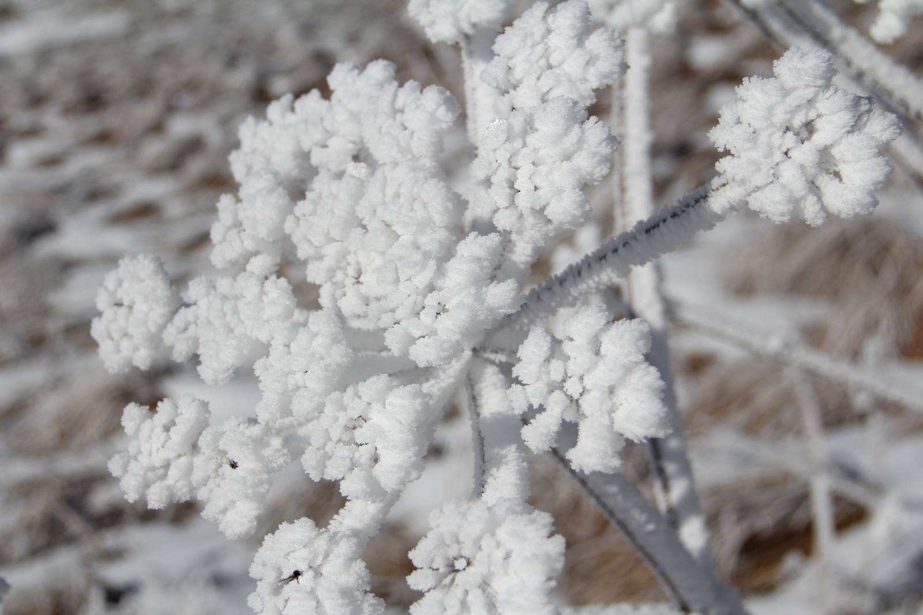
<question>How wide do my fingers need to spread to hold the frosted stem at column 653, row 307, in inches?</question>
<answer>0.2 inches</answer>
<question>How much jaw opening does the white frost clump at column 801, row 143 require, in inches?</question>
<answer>0.7 inches</answer>
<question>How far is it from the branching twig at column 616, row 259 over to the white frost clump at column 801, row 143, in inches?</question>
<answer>0.9 inches</answer>
